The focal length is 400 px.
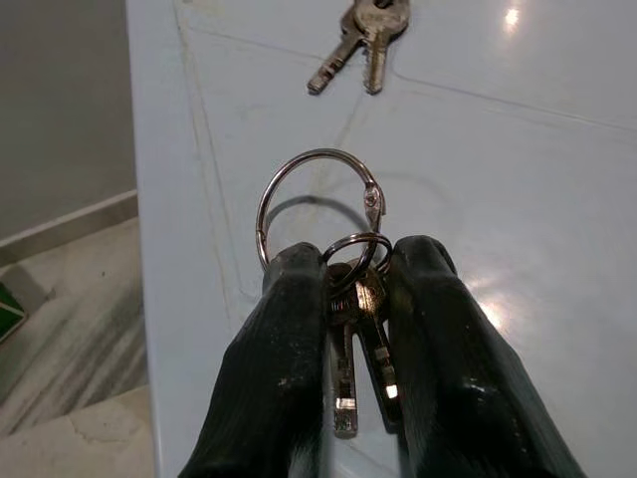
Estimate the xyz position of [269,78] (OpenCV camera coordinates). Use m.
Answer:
(-0.019, -0.063, 0.164)

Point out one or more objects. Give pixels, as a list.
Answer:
- large ring (318,204)

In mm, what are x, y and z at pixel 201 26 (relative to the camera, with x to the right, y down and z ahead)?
(-55, -99, 193)

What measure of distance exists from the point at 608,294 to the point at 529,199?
0.109ft

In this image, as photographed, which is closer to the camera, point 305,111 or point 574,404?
point 574,404

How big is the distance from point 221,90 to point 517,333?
0.454ft

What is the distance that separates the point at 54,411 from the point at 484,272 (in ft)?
3.614

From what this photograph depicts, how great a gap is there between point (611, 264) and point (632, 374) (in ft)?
0.094

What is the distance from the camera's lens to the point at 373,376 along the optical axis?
0.095m

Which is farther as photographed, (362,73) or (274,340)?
(362,73)

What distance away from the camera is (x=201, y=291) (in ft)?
0.376

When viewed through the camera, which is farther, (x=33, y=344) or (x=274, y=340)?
(x=33, y=344)

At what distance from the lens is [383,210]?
121 mm

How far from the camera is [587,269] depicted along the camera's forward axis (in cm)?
10.6

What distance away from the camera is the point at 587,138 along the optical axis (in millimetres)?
130

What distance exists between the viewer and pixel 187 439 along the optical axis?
0.297 ft

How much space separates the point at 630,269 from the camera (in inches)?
4.10

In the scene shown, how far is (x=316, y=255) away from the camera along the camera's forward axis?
9.6cm
